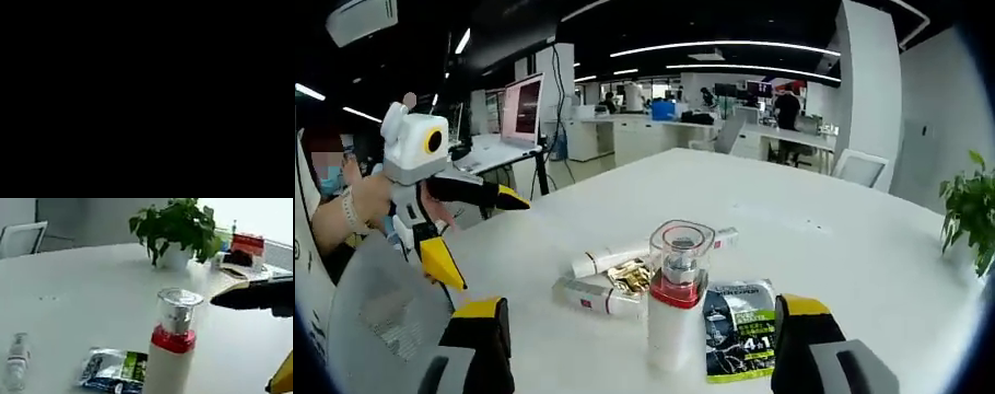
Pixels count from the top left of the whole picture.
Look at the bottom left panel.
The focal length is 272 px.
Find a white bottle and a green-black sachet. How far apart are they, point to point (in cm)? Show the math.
White bottle: at (167, 378), depth ≈ 25.4 cm
Green-black sachet: at (115, 370), depth ≈ 40.6 cm
Difference across the image ≈ 4.7 cm
Depth difference = 40.6 - 25.4 = 15.2 cm
Straight-line distance = sqrt(difference across the image^2 + depth difference^2) = sqrt(4.7^2 + 15.2^2) = 15.9 cm
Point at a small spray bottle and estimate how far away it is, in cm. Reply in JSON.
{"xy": [15, 363], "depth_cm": 36.9}
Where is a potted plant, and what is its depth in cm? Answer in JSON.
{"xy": [177, 224], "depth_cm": 95.4}
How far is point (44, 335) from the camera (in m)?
0.503
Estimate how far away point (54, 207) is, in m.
3.366
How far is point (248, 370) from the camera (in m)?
0.432
